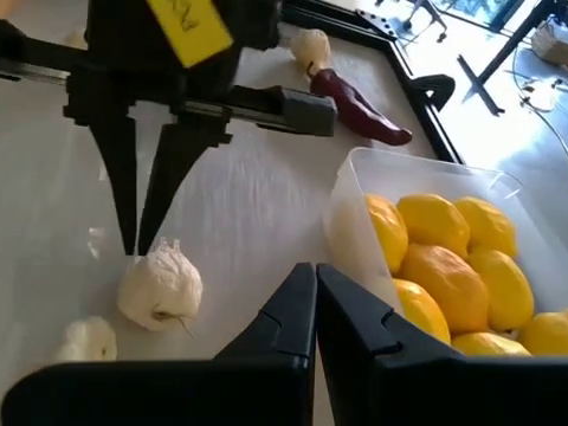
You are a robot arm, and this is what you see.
Seen from the camera, point <206, 137> lies at a depth of 0.186 m.
From point <502, 262> to point <206, 137> it is 0.252 m.
The distance between the camera and point <99, 144> comes out to 0.177 m.
Out of point <502, 262> and point <556, 362>, the one further from the camera is point <502, 262>.
distance from point <206, 230> to point <499, 62> is roughly 3.455 m
